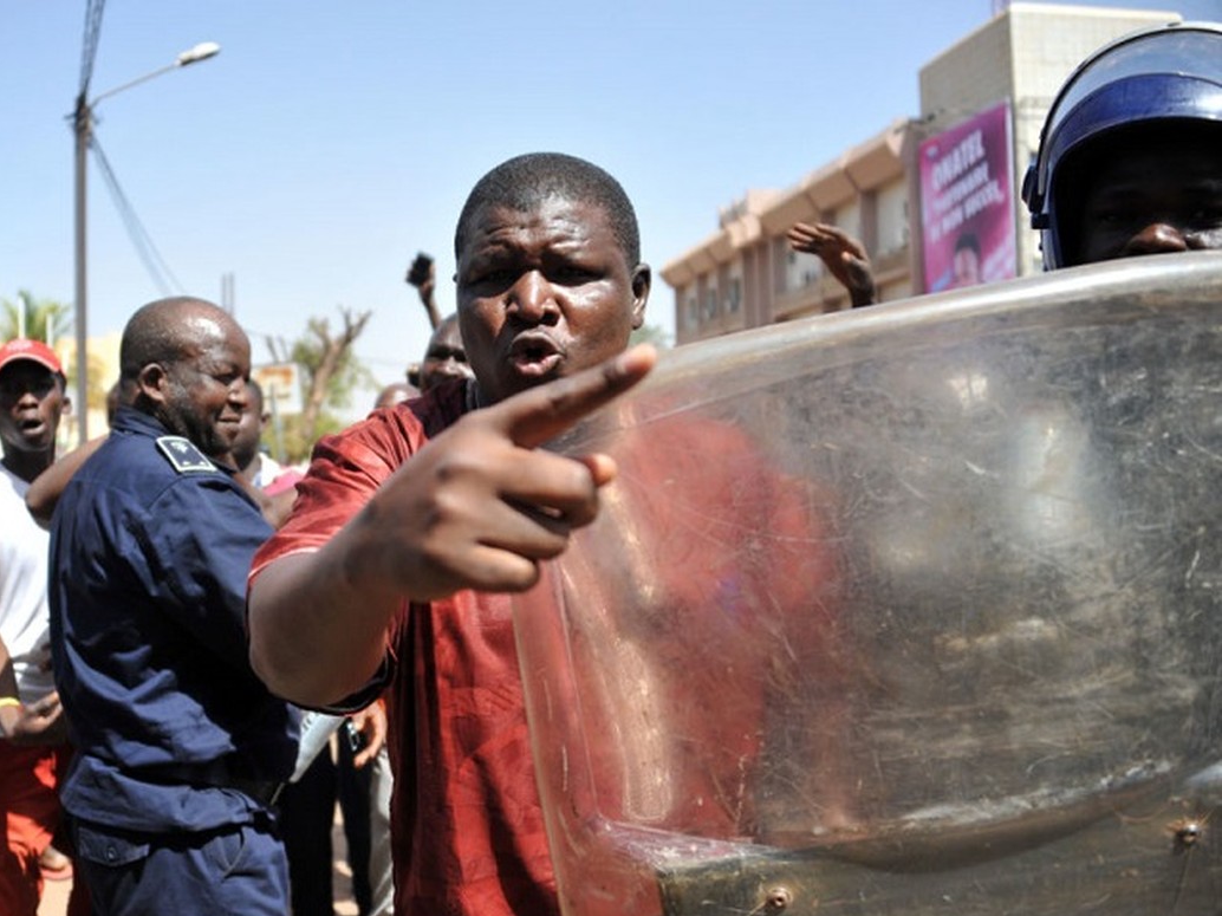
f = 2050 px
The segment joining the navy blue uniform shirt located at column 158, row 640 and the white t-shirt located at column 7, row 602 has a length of 0.98 m.
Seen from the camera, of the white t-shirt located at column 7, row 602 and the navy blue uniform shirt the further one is the white t-shirt.
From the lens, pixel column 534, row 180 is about 2.49 m away.
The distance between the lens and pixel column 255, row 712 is 3.34 m.
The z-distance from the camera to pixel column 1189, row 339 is 2.04 m.
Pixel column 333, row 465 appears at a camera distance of 2.38 m.
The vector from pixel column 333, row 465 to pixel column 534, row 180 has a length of 0.43 m.
